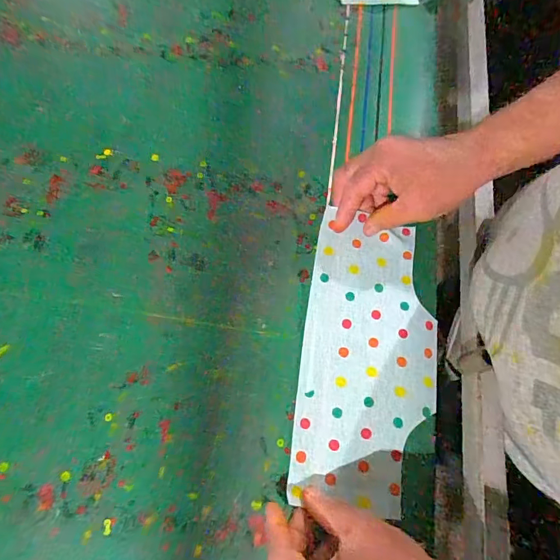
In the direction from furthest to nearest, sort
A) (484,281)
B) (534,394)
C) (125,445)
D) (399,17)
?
(399,17)
(125,445)
(484,281)
(534,394)

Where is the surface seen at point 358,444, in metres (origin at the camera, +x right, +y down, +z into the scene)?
(0.072, 0.149, 0.382)

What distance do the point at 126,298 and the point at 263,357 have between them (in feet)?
0.508

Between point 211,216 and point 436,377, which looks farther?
point 211,216

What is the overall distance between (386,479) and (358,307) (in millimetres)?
157

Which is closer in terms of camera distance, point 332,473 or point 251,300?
point 332,473

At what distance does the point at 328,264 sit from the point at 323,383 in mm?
118

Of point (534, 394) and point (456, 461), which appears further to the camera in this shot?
point (456, 461)

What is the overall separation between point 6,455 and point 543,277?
47.4cm

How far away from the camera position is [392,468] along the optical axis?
1.235 ft

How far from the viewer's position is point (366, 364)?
0.407m

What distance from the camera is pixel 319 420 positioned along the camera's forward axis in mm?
388

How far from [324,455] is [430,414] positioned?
0.356 feet

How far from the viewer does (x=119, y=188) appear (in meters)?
0.478

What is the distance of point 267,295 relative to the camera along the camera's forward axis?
44.0 centimetres

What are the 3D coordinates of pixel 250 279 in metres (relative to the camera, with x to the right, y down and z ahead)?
(-0.031, -0.001, 0.447)

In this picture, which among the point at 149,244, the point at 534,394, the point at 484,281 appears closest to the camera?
the point at 534,394

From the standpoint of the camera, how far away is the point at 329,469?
0.372 meters

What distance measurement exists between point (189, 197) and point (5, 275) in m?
0.207

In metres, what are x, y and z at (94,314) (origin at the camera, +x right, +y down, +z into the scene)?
(-0.188, 0.035, 0.429)

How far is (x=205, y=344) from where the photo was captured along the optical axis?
42.3cm

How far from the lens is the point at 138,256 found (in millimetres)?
450

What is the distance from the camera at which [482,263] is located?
0.364 metres
